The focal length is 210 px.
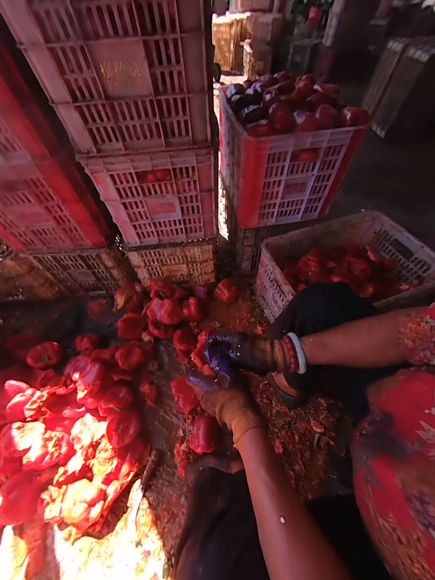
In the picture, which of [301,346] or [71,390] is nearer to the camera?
[301,346]

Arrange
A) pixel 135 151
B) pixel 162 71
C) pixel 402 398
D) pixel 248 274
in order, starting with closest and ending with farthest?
pixel 402 398
pixel 162 71
pixel 135 151
pixel 248 274

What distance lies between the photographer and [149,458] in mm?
615

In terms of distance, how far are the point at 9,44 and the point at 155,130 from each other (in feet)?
0.895

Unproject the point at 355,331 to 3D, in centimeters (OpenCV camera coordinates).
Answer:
(22.6, 6.7, 33.7)

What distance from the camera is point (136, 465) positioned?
0.600 meters

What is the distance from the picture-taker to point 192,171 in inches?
22.00

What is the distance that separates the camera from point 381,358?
327mm

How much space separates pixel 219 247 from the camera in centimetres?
116.7

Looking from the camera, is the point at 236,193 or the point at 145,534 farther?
the point at 236,193

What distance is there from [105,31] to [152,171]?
0.778 feet

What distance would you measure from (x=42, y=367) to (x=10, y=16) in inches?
34.03

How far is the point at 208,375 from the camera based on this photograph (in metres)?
0.358

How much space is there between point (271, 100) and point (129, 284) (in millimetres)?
842

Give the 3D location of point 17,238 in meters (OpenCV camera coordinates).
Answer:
(-0.655, -0.169, 0.677)

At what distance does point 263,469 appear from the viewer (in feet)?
0.840

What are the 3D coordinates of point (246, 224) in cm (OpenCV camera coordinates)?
(10.9, -24.7, 77.4)

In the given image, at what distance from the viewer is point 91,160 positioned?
503 mm

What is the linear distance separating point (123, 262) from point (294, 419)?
849 mm

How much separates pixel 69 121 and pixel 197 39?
30.3 centimetres

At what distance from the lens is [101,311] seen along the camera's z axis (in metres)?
0.938

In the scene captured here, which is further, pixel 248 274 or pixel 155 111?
pixel 248 274

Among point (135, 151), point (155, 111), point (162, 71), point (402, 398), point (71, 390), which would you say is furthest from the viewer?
point (71, 390)
